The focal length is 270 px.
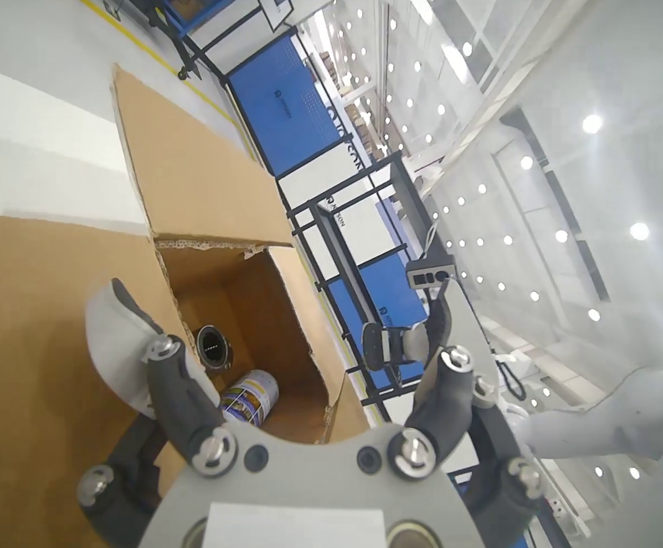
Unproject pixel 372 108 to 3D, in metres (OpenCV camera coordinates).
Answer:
(1.023, -4.102, 6.510)

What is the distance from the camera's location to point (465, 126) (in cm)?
641.5

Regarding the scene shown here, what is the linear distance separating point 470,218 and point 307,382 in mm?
7650

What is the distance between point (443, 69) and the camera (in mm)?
6199

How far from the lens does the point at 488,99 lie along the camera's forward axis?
243.72 inches

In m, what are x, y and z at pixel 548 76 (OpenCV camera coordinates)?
(5.143, -4.651, 6.034)

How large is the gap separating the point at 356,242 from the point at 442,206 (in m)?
4.799

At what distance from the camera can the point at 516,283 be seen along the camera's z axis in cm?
701.5

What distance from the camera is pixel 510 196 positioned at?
6.690 m

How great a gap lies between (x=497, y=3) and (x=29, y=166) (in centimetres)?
825.2

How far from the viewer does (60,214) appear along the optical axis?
0.816ft

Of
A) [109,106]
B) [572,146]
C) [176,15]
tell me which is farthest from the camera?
[572,146]

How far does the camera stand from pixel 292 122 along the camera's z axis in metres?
3.154

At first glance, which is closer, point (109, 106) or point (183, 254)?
point (183, 254)

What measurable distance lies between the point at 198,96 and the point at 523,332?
8842mm

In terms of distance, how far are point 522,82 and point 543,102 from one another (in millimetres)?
714

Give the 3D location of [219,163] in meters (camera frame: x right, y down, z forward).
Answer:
(-0.120, -0.118, 0.273)

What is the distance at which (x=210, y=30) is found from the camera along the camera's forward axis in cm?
255.8

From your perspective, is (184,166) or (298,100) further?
(298,100)

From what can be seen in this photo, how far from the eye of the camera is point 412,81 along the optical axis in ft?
21.042

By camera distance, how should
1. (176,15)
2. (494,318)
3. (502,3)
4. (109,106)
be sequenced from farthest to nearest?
1. (494,318)
2. (502,3)
3. (176,15)
4. (109,106)

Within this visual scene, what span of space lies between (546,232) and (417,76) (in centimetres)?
482.8
